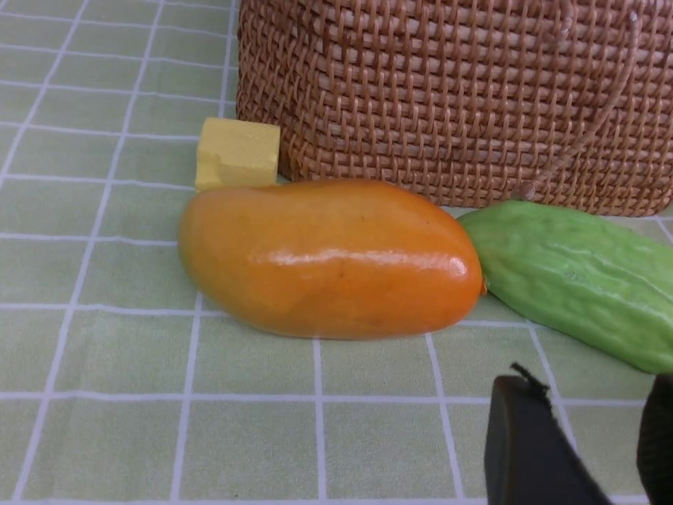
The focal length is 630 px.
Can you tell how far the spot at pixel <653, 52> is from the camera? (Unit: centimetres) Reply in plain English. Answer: Somewhere near 27.0 centimetres.
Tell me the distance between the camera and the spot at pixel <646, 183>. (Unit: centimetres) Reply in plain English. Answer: It's 32.4 centimetres away.
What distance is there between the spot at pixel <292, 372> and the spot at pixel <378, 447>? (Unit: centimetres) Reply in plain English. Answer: I'd say 4.3 centimetres.
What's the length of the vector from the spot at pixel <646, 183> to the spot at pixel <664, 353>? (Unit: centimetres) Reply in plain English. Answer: I get 11.4 centimetres.
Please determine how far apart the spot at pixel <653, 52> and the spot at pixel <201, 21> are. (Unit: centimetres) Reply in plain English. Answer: ~28.3 centimetres
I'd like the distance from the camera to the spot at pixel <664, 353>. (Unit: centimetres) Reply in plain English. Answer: Approximately 24.3 centimetres.
